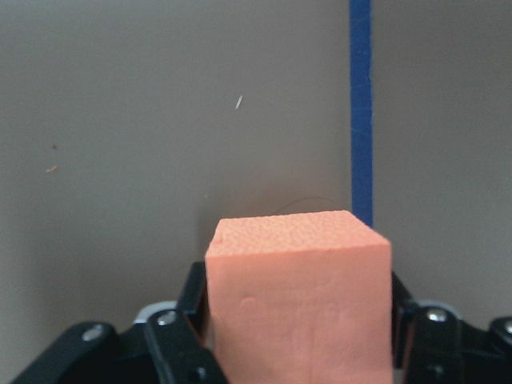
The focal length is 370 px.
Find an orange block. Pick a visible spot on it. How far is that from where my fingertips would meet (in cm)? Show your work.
Where the fingertips would meet: pixel (289, 281), depth ≈ 15.9 cm
Orange block: pixel (299, 283), depth ≈ 11.3 cm
Ahead = object depth - fingertip depth = 11.3 - 15.9 = -4.6 cm
Right of the fingertips ≈ 0.0 cm
Down from the fingertips ≈ -1.0 cm
Distance = √(ahead² + right² + down²) = √((-4.6)² + 0.0² + (-1.0)²) = 4.7 cm
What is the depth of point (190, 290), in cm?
12.8
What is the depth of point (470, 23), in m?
0.166
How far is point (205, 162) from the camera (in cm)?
16.8
